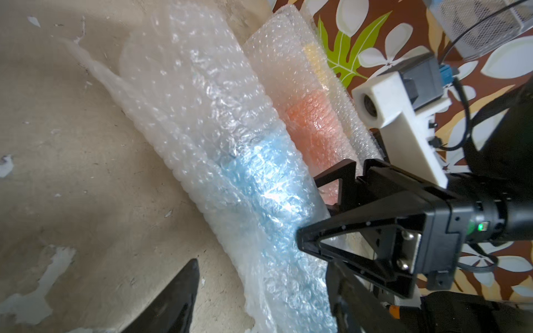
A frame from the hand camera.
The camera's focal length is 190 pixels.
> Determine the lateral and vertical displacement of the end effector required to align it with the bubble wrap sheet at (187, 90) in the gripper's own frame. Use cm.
4.5 cm left; 7.5 cm up.
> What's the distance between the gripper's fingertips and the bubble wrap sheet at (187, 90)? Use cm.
Approximately 10.2 cm.
